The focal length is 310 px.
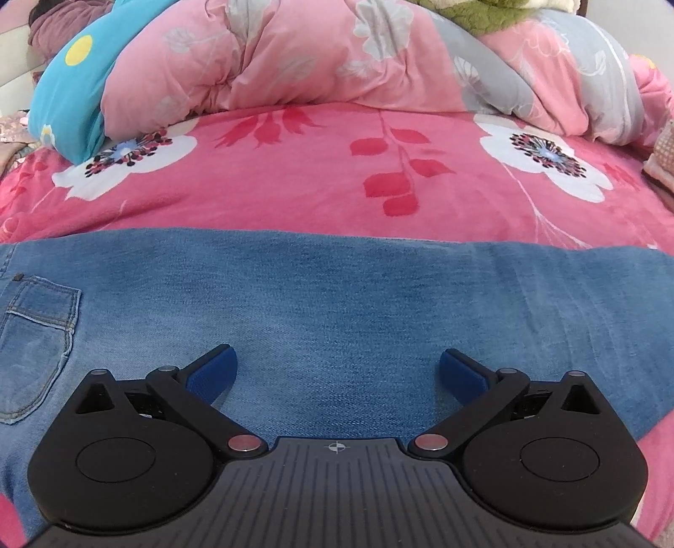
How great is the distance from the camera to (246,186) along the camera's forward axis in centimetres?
27.1

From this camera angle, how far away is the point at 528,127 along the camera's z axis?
43.7 cm

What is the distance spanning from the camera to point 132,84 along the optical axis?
0.29 metres

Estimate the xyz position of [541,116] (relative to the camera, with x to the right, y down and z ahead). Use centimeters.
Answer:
(34.4, -27.4, 40.6)

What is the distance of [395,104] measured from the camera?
405 mm

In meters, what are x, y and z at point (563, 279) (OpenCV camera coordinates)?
(0.154, 0.001, 0.178)

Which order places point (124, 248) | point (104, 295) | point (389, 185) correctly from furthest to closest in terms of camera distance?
point (389, 185) > point (124, 248) > point (104, 295)

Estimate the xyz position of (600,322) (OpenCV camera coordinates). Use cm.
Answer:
(17.3, 3.0, 15.4)

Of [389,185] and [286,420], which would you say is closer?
[286,420]

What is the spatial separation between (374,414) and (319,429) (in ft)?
0.08

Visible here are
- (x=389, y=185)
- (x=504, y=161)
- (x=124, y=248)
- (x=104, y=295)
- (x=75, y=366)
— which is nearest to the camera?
(x=75, y=366)

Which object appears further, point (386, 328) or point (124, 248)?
point (124, 248)

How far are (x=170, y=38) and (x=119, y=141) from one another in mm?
167

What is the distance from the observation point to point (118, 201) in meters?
0.25

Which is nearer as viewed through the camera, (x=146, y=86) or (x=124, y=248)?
(x=124, y=248)

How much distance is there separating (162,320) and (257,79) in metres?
0.35

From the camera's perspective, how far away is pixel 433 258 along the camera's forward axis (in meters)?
0.19

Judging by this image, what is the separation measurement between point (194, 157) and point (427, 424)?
347 millimetres

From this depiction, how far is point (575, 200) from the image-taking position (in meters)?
0.29

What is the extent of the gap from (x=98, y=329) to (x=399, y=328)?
169mm

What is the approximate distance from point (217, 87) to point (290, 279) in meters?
0.36

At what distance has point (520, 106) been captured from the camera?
15.61 inches

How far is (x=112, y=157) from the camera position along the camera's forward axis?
0.33m
